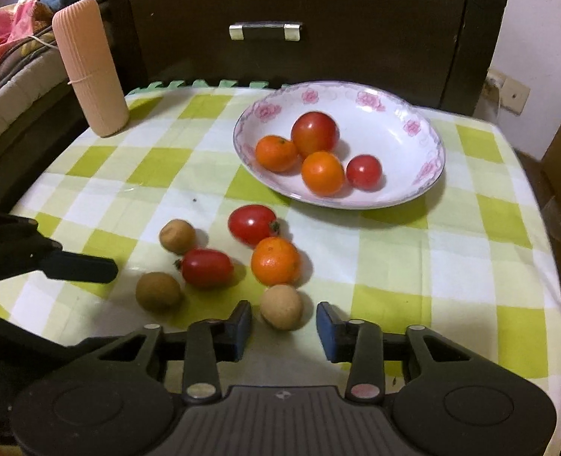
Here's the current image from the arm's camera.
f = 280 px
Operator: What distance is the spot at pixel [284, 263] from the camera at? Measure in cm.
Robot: It's roughly 16.5 cm from the lens.
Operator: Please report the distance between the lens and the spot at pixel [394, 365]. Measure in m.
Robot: It's about 0.136 m away.
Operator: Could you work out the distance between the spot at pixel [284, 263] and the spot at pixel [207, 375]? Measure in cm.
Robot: approx 10.7 cm
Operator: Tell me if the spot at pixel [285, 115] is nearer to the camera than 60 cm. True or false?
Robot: true
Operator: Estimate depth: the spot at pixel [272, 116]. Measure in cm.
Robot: Roughly 26.7 cm.
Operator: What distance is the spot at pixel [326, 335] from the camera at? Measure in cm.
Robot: Looks like 10.8 cm.
